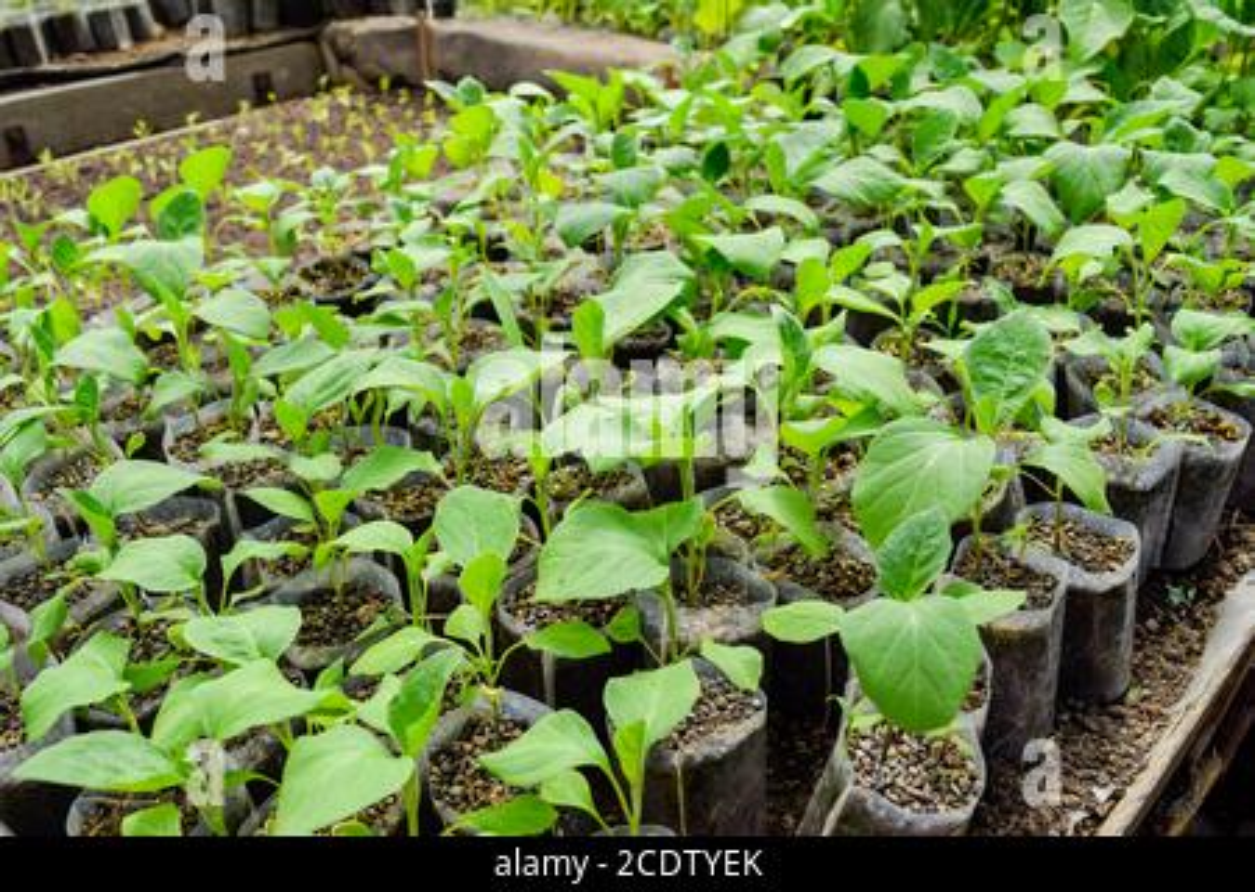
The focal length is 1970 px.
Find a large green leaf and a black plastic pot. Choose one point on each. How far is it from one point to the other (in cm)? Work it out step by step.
Large green leaf: pixel (104, 765), depth ≈ 86.9 cm
Black plastic pot: pixel (1022, 662), depth ≈ 100.8 cm
Gap in the image plane ≈ 43.3 cm
Depth gap = 100.8 - 86.9 = 13.9 cm
Straight-line distance = sqrt(gap in the image plane^2 + depth gap^2) = sqrt(43.3^2 + 13.9^2) = 45.5 cm
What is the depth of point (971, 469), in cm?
95.1
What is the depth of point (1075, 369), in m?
1.250
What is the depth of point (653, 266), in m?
1.213
